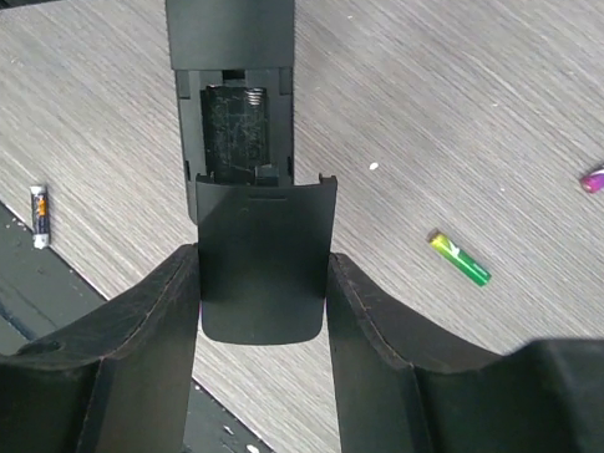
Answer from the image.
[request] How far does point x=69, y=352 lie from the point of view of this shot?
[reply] 6.8 cm
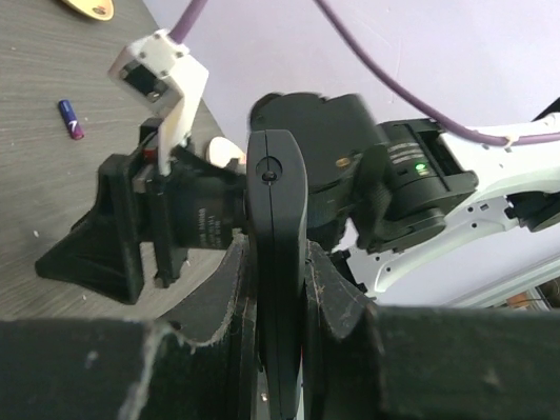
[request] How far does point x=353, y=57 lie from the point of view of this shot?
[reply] 77.0 cm
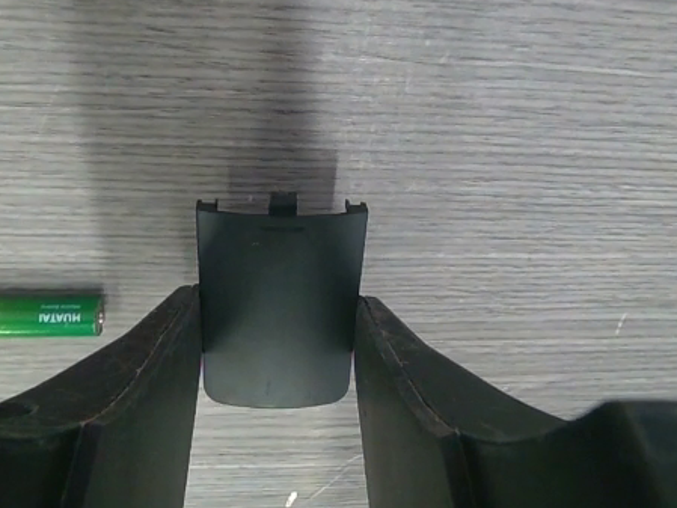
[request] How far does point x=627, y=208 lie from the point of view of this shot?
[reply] 16.9 cm
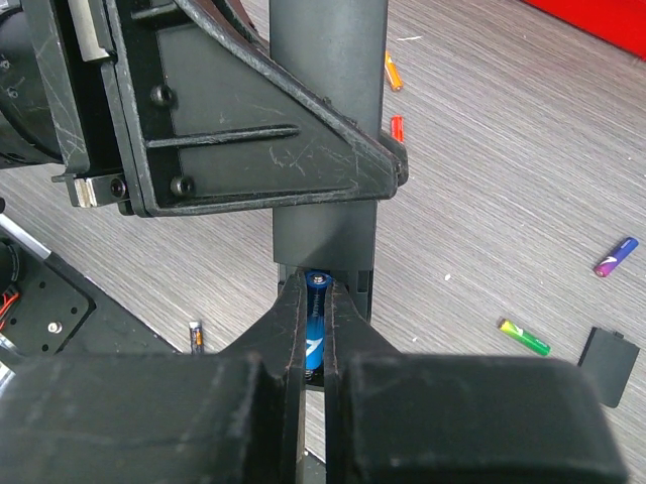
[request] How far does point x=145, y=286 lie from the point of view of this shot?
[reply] 36.1 cm
